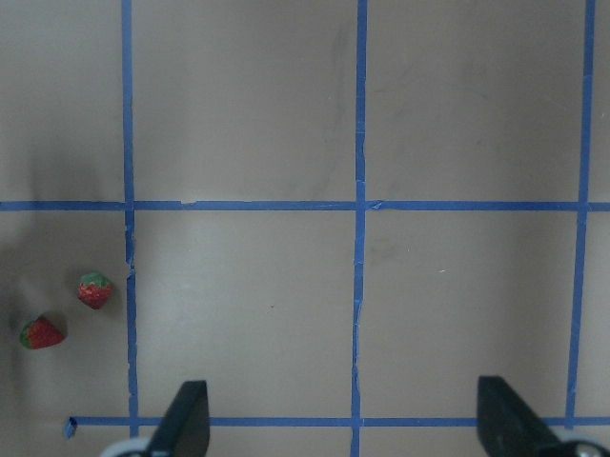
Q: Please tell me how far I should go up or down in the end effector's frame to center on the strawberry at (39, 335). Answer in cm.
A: Down by 7.9 cm
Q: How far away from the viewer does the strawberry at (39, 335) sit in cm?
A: 44.7 cm
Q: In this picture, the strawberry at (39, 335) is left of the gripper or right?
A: Left
